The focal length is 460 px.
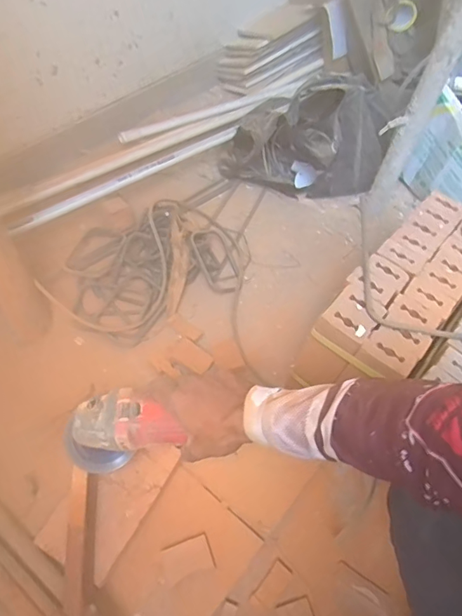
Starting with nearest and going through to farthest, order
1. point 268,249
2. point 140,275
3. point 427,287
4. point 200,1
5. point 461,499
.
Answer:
1. point 461,499
2. point 427,287
3. point 140,275
4. point 268,249
5. point 200,1

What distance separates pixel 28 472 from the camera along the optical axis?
2.143 ft

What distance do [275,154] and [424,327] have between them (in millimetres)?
620

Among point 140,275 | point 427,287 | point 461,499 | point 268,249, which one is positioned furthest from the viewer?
point 268,249

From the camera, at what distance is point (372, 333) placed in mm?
585

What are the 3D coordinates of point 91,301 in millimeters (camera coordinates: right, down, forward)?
(-247, -11, 817)

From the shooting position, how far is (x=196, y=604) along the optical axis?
593mm

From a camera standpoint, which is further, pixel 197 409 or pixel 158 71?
pixel 158 71

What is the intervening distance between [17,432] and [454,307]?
64.3 cm

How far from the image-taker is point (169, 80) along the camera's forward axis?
111.8 cm

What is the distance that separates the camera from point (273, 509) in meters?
0.677

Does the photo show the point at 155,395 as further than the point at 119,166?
No

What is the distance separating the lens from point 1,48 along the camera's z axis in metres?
0.768

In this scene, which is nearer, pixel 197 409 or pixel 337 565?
pixel 197 409

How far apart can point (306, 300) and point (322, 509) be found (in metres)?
0.366

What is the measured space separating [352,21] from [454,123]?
433 mm

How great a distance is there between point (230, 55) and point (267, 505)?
1078 mm

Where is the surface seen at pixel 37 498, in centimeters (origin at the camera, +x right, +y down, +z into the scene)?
(-26.8, 26.3, 63.8)

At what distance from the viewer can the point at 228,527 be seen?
0.645 meters

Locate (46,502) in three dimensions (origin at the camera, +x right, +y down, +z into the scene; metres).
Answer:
(-0.256, 0.268, 0.638)

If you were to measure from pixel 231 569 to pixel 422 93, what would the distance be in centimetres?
82.3

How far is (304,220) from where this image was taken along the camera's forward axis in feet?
3.272

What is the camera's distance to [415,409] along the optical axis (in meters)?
0.345
